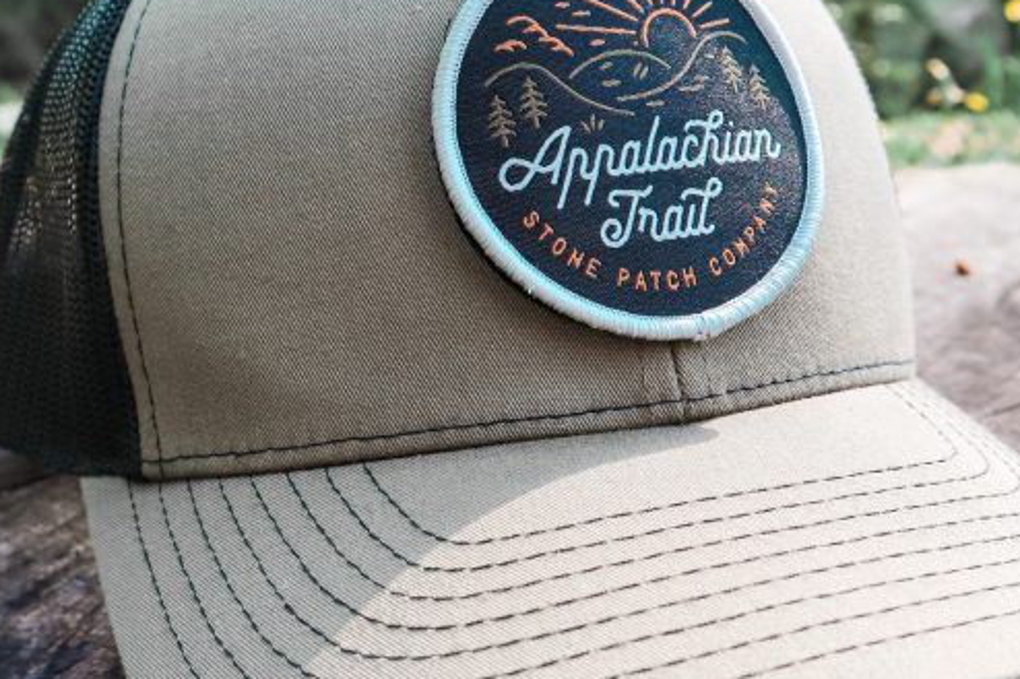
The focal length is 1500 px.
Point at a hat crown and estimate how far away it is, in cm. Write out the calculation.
Pixel: (360, 207)
Opposite edges: (100, 151), (899, 234)
Size in the image = sqrt((899 - 100)^2 + (234 - 151)^2) = 803 px
True size: about 15.1 cm
Depth = focal length * true size / size in the image = 1500 * 15.1 / 803 = 28.2 cm
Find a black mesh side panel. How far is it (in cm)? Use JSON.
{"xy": [58, 265], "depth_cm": 30.5}
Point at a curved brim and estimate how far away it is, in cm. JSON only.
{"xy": [599, 609], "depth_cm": 23.4}
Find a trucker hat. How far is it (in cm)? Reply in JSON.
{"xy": [506, 358], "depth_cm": 27.1}
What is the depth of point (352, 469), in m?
0.27
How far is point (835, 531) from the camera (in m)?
0.25
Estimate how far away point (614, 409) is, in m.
0.27
